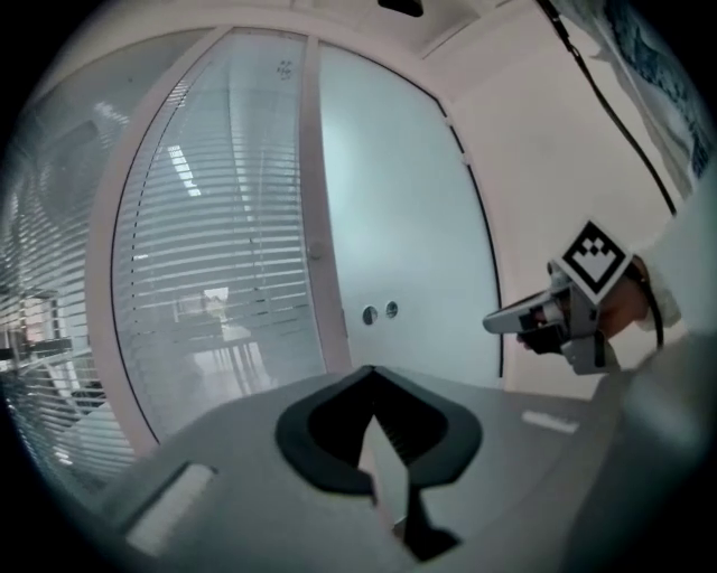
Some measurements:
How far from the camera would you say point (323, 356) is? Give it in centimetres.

28.3 centimetres

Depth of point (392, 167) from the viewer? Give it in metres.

0.453 metres

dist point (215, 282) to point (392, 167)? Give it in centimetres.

53.5 centimetres

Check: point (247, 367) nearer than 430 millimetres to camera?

yes

